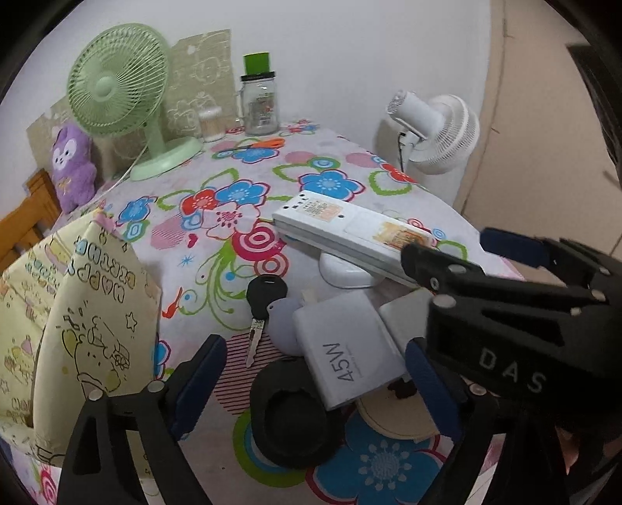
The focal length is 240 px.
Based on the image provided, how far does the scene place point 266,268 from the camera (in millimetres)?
199

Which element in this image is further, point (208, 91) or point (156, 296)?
point (208, 91)

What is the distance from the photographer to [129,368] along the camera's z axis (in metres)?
0.104

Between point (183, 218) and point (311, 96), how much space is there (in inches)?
20.78

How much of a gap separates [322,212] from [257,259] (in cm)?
7.0

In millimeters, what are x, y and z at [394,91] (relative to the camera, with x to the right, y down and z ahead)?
(269, -597, 589)

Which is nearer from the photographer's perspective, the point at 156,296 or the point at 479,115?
the point at 156,296

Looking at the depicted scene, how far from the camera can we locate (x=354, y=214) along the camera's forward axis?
178 millimetres

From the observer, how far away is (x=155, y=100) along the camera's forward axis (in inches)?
9.77

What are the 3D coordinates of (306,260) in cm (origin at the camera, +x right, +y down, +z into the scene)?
(-0.6, -1.0, 20.4)

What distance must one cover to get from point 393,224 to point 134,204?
373 millimetres

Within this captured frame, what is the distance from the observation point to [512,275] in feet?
0.619

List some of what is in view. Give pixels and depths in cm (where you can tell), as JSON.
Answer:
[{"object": "black key", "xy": [264, 295], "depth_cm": 17.7}, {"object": "glass jar", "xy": [261, 105]}, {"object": "cream disc", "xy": [397, 420], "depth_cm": 11.3}, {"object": "floral table", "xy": [218, 182], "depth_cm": 30.4}, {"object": "purple plush", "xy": [74, 163]}, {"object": "yellow patterned gift bag", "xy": [78, 319]}]

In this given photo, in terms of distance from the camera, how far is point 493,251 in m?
0.134

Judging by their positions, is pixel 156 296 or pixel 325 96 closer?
pixel 156 296

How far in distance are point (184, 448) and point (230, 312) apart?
4.27 inches

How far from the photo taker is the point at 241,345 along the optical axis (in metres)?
0.155

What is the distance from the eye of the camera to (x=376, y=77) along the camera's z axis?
1.766ft
